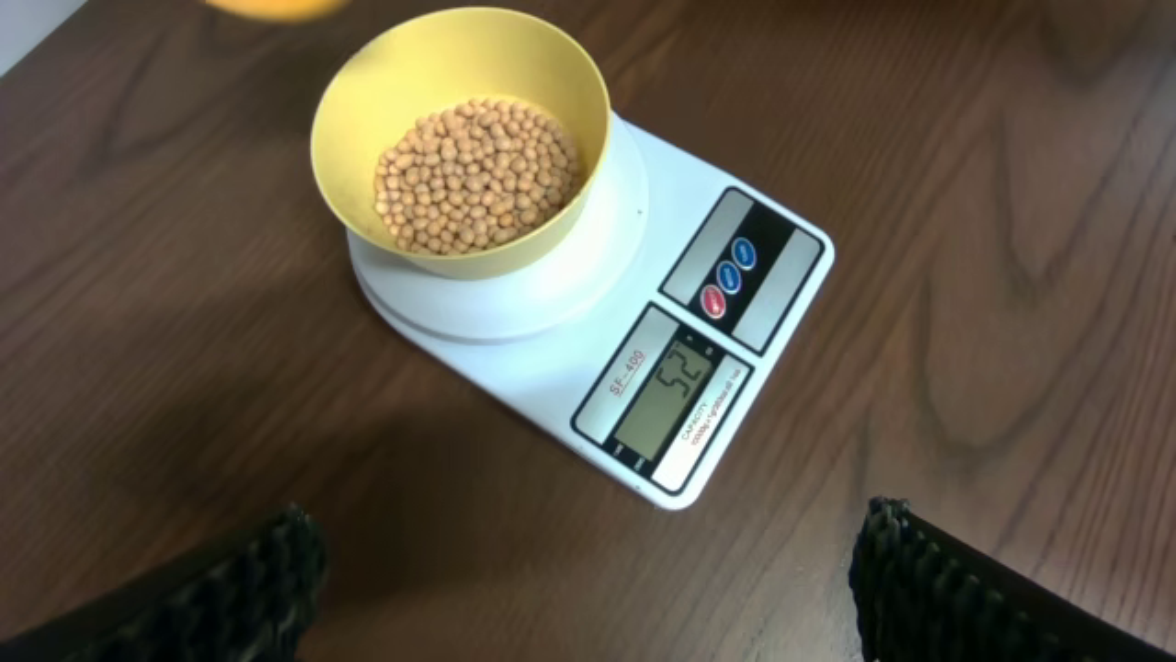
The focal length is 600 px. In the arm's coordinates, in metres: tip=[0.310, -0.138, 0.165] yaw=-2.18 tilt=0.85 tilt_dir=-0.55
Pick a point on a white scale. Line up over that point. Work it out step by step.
White scale: at (621, 339)
Going straight down, the gripper lands at: (614, 562)
Gap right in the picture ≈ 0.005 m
Gap up in the picture ≈ 0.092 m
Picture right, in the arm's axes = (cos(yaw), sin(yaw)) = (cos(-2.18), sin(-2.18)) = (-0.572, -0.820)
Picture up, in the arm's axes = (-sin(yaw), cos(yaw)) = (0.820, -0.572)
Move = gap right * picture right + gap up * picture up = 0.005 * (-0.572, -0.820) + 0.092 * (0.820, -0.572) = (0.073, -0.057) m
New position = tip + move = (0.310, -0.138) + (0.073, -0.057) = (0.383, -0.195) m
Distance to move = sqrt(0.073^2 + (-0.057)^2) = 0.093 m
Lined up to begin with (within 0.02 m)? 0.093 >= 0.02, so no
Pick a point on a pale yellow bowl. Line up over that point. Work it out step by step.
Pale yellow bowl: at (474, 52)
Going straight down, the gripper lands at: (614, 562)
Gap right in the picture ≈ -0.059 m
Gap up in the picture ≈ 0.210 m
Picture right, in the arm's axes = (cos(yaw), sin(yaw)) = (cos(-2.18), sin(-2.18)) = (-0.572, -0.820)
Picture up, in the arm's axes = (-sin(yaw), cos(yaw)) = (0.820, -0.572)
Move = gap right * picture right + gap up * picture up = -0.059 * (-0.572, -0.820) + 0.210 * (0.820, -0.572) = (0.206, -0.072) m
New position = tip + move = (0.310, -0.138) + (0.206, -0.072) = (0.516, -0.210) m
Distance to move = sqrt(0.206^2 + (-0.072)^2) = 0.218 m
Lined up to begin with (within 0.02 m)? 0.218 >= 0.02, so no
